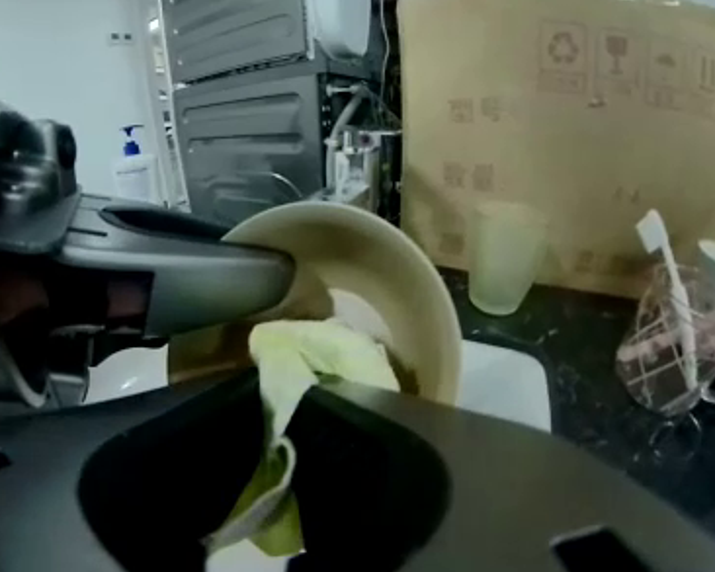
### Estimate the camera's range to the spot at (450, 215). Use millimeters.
367 mm.

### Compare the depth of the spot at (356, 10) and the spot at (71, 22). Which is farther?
The spot at (71, 22).

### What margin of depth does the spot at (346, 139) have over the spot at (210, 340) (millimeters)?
142 mm.

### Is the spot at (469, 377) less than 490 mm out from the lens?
Yes.

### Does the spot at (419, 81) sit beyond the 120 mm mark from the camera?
Yes.

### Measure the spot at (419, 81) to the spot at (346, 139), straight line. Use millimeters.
110 mm.

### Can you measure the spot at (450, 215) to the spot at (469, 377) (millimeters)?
194 mm.

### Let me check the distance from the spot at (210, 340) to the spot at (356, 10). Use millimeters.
798 mm.

